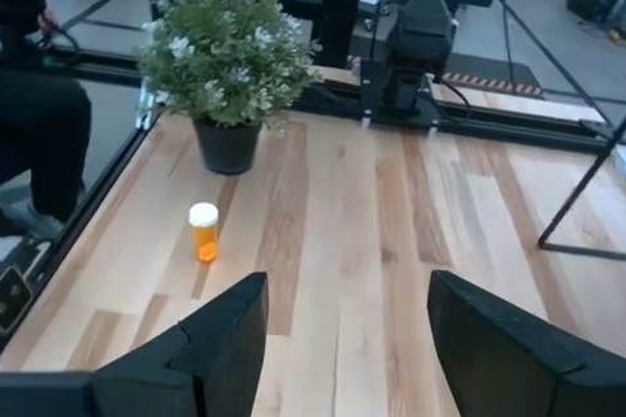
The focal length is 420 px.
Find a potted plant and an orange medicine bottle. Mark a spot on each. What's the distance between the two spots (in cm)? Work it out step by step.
Potted plant: at (225, 57), depth: about 41.3 cm
Orange medicine bottle: at (203, 220), depth: about 39.7 cm
Offset in the image plane: about 16.0 cm
Depth offset = 41.3 - 39.7 = 1.6 cm
Distance = sqrt(offset in the image plane^2 + depth offset^2) = sqrt(16.0^2 + 1.6^2) = 16.1 cm
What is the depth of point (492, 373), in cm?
7.6
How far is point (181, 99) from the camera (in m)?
0.44
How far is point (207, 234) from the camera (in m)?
0.41
